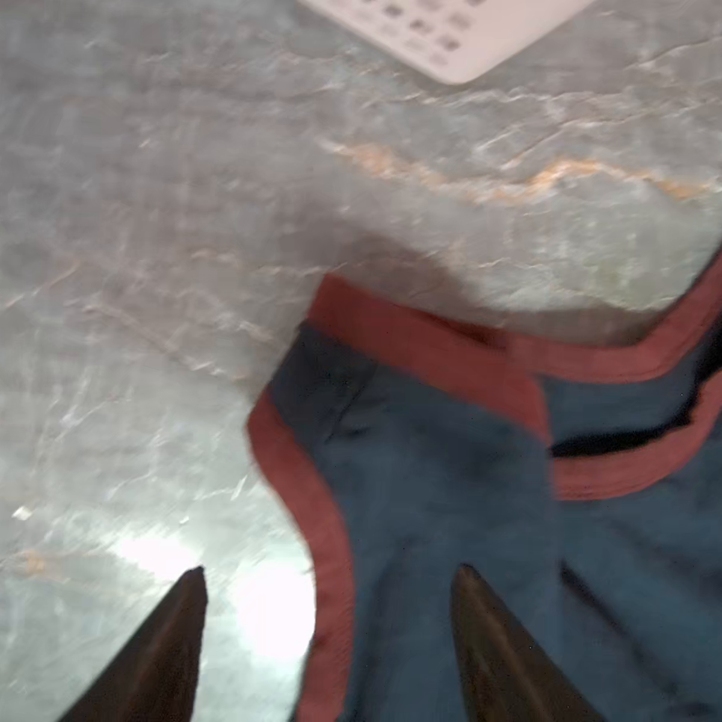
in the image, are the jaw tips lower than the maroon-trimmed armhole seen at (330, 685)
No
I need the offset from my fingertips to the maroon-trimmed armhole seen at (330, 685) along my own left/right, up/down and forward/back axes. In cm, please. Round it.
Right by 0 centimetres, down by 11 centimetres, forward by 3 centimetres
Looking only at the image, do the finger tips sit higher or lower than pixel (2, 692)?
Higher
